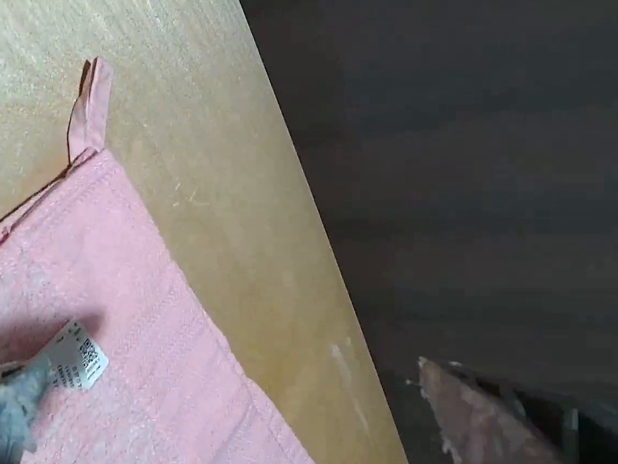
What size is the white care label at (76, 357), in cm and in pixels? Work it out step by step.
Real size ≈ 2.4 cm
Endpoints: (52, 385), (92, 340)
Size in pixels = √((92 - 52)² + (385 - 340)²) = 60 px
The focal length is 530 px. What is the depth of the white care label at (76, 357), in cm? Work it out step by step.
Depth = focal length · real size / size in pixels = 530 · 2.4 / 60 = 21.2 cm
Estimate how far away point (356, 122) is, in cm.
95.6
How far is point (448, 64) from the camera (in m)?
0.82
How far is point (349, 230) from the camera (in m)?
1.09
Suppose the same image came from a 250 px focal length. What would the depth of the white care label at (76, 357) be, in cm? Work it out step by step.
Depth = focal length · real size / size in pixels = 250 · 2.4 / 60 = 10.0 cm
